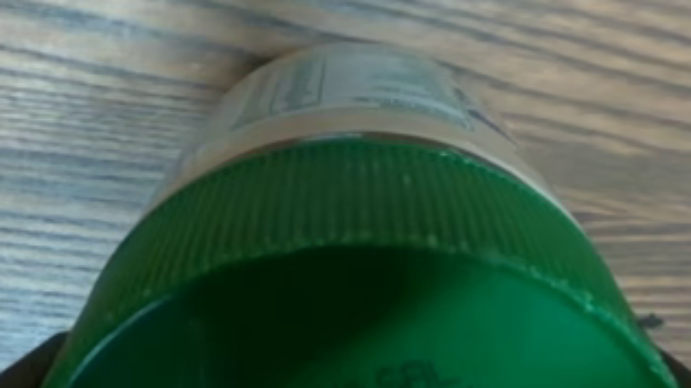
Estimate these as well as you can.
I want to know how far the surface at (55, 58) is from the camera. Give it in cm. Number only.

16.0

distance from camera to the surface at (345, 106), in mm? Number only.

89

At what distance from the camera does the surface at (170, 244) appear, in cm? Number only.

6.6

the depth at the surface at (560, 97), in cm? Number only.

18.3

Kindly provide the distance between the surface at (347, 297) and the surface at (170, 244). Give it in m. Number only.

0.017

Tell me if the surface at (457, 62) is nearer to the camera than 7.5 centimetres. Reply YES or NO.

NO.

